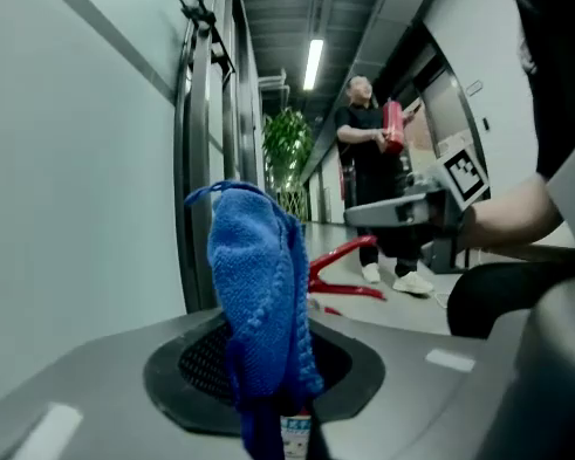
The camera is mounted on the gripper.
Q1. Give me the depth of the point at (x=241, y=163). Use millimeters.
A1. about 1193 mm

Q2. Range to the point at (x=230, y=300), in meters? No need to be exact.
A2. about 0.09 m

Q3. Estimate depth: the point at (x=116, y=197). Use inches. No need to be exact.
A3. about 7 in

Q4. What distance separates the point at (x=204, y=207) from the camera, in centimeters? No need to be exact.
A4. about 34 cm

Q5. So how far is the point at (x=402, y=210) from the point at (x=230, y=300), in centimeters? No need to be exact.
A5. about 21 cm

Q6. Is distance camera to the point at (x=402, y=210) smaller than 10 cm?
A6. no

